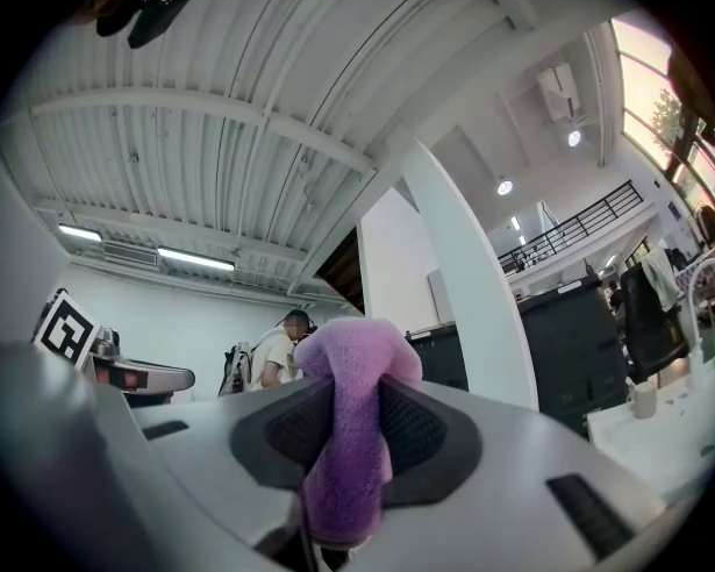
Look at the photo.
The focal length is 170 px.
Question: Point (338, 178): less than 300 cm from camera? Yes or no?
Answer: Yes

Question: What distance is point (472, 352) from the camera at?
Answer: 54.1 cm

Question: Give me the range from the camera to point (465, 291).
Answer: 61.2 cm

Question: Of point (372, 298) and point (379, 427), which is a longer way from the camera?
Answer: Point (372, 298)

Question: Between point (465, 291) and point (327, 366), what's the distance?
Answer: 66.7 cm

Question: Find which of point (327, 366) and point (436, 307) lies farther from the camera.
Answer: Point (436, 307)

